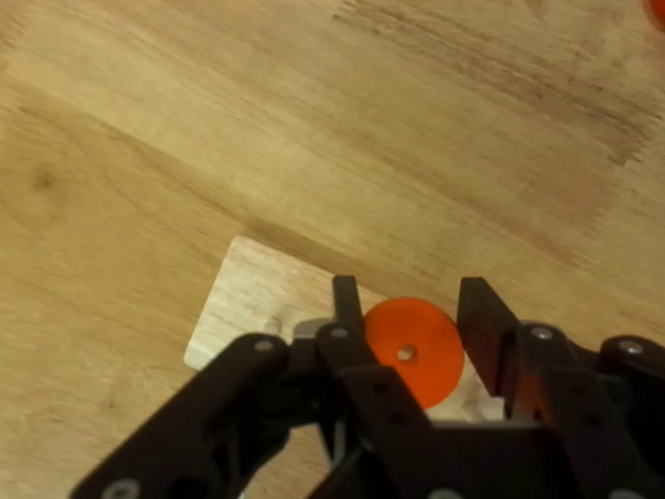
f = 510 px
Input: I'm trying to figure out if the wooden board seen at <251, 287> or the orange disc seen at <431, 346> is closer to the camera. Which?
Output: Pretty sure it's the orange disc.
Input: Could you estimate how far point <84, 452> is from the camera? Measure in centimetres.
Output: About 20.2 centimetres.
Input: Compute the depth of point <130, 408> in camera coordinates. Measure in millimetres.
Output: Somewhere near 202 millimetres.
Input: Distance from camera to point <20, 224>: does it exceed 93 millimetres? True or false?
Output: true
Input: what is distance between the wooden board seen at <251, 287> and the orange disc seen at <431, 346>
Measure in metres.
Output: I get 0.070 metres.
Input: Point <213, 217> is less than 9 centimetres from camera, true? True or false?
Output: false
